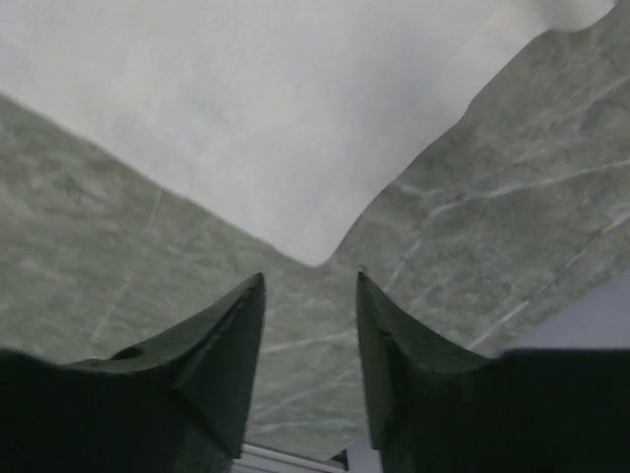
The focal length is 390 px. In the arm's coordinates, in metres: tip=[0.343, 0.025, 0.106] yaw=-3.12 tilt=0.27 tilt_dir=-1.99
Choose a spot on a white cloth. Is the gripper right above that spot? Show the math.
White cloth: pixel (277, 112)
Going straight down, the gripper lands at: (296, 168)
Error right in the image ≈ -0.008 m
Error up in the image ≈ 0.034 m
Image right, in the arm's axes = (cos(yaw), sin(yaw)) = (cos(-3.12), sin(-3.12)) = (-1.000, -0.022)
Image up, in the arm's axes = (-sin(yaw), cos(yaw)) = (0.022, -1.000)
Move = error right × image right + error up × image up = -0.008 × (-1.000, -0.022) + 0.034 × (0.022, -1.000) = (0.009, -0.034) m
Target = tip + move = (0.343, 0.025) + (0.009, -0.034) = (0.352, -0.009) m
Length of the move = √(0.009² + (-0.034)²) = 0.035 m
Lined up (within 0.02 m)? 0.035 ≥ 0.02, so no
